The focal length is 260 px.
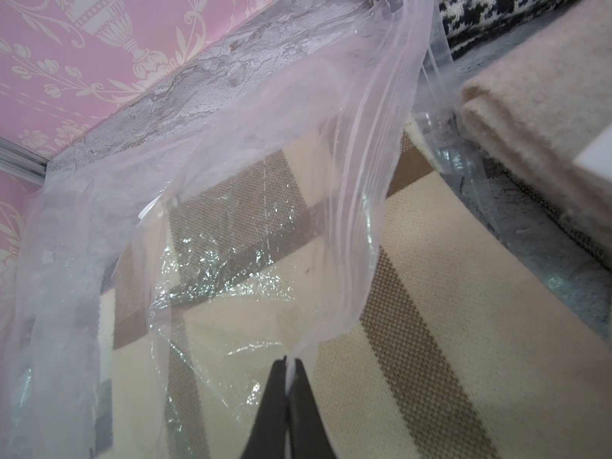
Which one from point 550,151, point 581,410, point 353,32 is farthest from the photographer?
point 353,32

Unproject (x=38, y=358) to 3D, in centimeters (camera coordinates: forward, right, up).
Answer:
(31.2, -34.9, -15.8)

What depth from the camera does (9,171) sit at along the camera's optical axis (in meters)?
0.45

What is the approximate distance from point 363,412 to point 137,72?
21.66 inches

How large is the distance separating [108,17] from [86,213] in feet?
0.89

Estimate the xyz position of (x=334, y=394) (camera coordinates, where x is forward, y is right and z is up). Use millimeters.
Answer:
(153, 16, -90)

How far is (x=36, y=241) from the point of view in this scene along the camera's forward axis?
39.2 cm

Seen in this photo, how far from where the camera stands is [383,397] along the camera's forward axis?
14.4 centimetres

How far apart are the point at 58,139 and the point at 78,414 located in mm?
477

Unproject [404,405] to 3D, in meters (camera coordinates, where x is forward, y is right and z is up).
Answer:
(0.140, 0.051, -0.087)

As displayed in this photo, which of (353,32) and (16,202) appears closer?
(353,32)

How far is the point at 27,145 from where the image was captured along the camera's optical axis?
0.46 metres

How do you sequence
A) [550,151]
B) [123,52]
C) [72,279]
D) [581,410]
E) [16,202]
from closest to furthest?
[581,410] → [550,151] → [72,279] → [123,52] → [16,202]

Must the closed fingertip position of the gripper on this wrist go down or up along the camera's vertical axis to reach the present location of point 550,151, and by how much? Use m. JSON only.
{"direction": "up", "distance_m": 0.092}

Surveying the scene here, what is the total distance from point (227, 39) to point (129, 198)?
0.890 ft

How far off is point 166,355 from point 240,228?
0.10 meters

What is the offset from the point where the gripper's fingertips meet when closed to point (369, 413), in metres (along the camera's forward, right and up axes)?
(0.048, 0.041, -0.045)

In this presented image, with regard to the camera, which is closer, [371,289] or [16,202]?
[371,289]

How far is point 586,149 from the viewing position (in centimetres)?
15.3

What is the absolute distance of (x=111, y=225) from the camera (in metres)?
0.35

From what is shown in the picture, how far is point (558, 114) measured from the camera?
0.16 meters

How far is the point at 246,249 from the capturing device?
0.19 meters

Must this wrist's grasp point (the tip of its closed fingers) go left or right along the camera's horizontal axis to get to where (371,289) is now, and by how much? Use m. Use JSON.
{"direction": "right", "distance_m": 0.047}

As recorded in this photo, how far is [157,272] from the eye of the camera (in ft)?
0.68

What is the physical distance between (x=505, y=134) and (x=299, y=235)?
0.15m

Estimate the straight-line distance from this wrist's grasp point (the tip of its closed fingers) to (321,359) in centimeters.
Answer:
7.1
